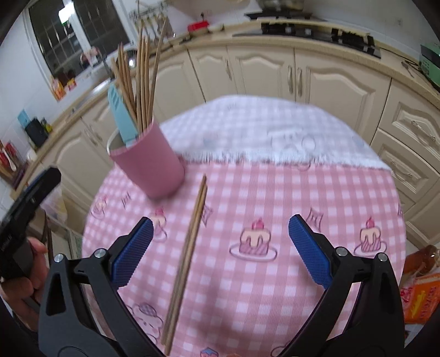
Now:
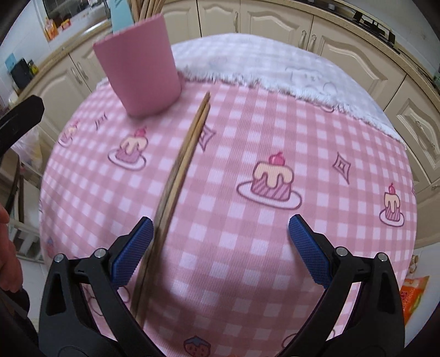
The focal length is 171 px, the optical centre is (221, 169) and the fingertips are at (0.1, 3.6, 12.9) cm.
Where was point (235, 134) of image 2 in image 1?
[227, 210]
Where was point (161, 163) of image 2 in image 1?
[177, 236]
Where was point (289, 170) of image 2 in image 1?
[267, 232]
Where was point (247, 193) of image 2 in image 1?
[237, 253]
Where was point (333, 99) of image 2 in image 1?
[309, 155]
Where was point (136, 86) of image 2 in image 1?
[149, 181]
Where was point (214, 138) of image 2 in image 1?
[212, 215]
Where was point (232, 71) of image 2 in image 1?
[222, 148]
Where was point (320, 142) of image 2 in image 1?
[295, 202]
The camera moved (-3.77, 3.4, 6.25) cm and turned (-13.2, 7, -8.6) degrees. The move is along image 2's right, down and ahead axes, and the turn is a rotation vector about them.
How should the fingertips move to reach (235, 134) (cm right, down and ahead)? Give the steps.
Same point in image 1: (227, 210)
Lens distortion: small
Without the rotation = (227, 210) rotated by (13.2, -7, 8.6) degrees = (203, 169)
Shift in y = 169 - 134 = 35 px
Pixels from centre = 169 - 169 = 0 px
Depth = (focal length * move down - pixels from centre * move ahead) / shift = (171 * 3.4 - 0 * 6.25) / 35 = (581.4 - 0) / 35 = 581.4 / 35 = 16.6 cm
Right of the camera = (x - centre x) * depth / focal length = (235 - 221) * 16.6 / 171 = 1.4 cm
Down from the camera = (y - centre y) * depth / focal length = (134 - 169) * 16.6 / 171 = -3.4 cm
From the fingertips = (right, down, depth) - fingertips = (1.4, -3.4, 16.6) - (0.1, 3.6, 12.9) = (1.3, -7.0, 3.7) cm
Is that point where the fingertips would close? no
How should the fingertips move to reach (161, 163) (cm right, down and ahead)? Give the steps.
Same point in image 1: (177, 236)
Lens distortion: too large to triangulate
Depth by eye ~ 15.2 cm
Right of the camera ~ -5.6 cm
Down from the camera ~ -0.5 cm
From the fingertips = (right, down, depth) - fingertips = (-5.6, -0.5, 15.2) - (0.1, 3.6, 12.9) = (-5.7, -4.1, 2.3) cm
Is that point where the fingertips would close? no
